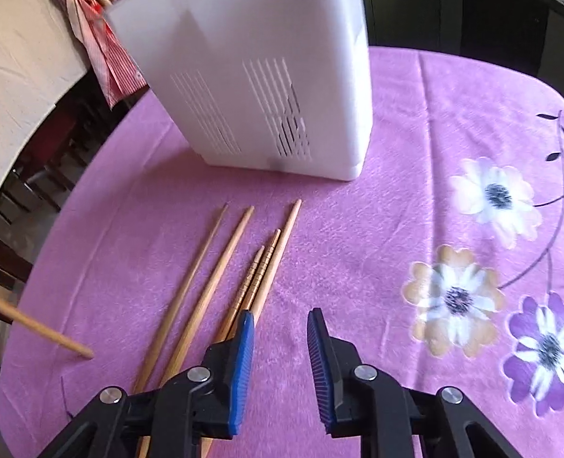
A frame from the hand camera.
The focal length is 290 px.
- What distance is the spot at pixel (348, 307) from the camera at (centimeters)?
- approximately 15.0 centimeters
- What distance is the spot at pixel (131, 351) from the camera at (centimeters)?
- approximately 16.6 centimeters
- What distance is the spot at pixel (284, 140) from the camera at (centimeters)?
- approximately 17.6 centimeters
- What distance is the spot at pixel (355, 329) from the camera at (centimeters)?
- approximately 14.2 centimeters
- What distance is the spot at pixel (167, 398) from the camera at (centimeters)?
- approximately 6.1 centimeters
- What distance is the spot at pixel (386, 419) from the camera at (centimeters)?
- approximately 5.7 centimeters
